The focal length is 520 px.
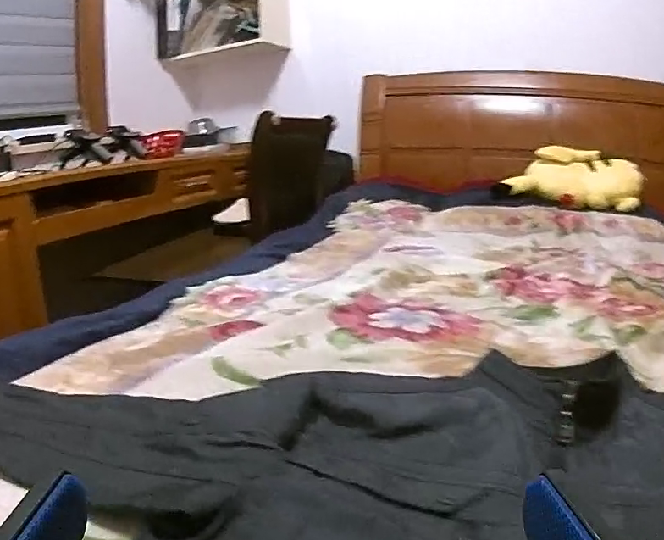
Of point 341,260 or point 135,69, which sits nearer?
point 341,260

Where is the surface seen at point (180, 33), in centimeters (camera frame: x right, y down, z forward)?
(-67.5, -109.8, 219.4)

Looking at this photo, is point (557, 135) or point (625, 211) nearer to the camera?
point (625, 211)

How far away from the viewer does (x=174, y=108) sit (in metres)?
2.399

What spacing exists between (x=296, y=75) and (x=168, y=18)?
2.160 ft

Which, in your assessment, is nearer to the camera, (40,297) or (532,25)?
(40,297)

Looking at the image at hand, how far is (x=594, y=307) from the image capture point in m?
0.631

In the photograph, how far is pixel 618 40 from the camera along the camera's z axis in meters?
1.644

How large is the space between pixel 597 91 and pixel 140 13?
1921 mm

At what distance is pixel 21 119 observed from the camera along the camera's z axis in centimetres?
168.3

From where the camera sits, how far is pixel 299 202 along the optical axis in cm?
171.8

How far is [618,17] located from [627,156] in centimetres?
56.1

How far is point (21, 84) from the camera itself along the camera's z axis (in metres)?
1.657

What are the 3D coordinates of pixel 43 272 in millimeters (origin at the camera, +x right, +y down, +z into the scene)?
(-838, -8, 1387)

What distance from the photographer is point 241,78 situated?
2345 mm

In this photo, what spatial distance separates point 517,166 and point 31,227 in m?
1.577

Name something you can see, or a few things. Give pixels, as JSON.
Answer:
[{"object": "floral blanket", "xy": [478, 291]}]

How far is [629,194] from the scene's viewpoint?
1.443 meters
